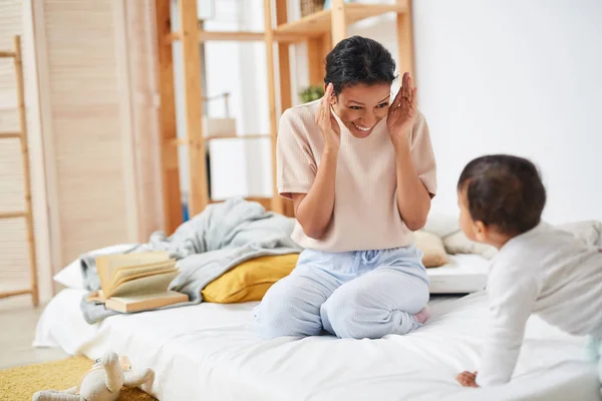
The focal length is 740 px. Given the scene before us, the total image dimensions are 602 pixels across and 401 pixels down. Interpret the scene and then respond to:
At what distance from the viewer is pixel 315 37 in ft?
13.2

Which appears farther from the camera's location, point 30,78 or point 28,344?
point 30,78

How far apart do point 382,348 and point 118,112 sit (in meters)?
2.80

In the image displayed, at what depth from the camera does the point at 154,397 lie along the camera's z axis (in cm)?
198

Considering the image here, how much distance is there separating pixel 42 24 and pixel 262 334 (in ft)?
8.68

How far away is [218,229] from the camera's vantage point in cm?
284

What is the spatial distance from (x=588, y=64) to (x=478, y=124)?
0.54 metres

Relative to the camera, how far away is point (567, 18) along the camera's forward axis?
255 cm

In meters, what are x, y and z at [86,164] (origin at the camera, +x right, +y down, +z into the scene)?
(-1.15, -0.19, 3.97)

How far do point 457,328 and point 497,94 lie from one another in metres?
1.32

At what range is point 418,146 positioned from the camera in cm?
197

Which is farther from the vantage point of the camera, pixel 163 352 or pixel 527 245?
pixel 163 352

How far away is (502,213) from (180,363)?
0.91m

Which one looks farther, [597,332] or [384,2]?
[384,2]

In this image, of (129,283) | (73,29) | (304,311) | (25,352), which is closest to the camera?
(304,311)

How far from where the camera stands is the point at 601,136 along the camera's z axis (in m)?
2.49

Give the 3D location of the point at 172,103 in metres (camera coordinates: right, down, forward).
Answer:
(-0.72, -0.54, 4.13)

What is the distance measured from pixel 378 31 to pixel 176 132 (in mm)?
1386

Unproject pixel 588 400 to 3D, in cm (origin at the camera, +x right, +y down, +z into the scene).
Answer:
(54, 38, 139)

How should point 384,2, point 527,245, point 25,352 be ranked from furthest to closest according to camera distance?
point 384,2
point 25,352
point 527,245

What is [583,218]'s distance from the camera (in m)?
2.59

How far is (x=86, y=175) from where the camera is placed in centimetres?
397

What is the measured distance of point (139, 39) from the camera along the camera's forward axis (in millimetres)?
4059
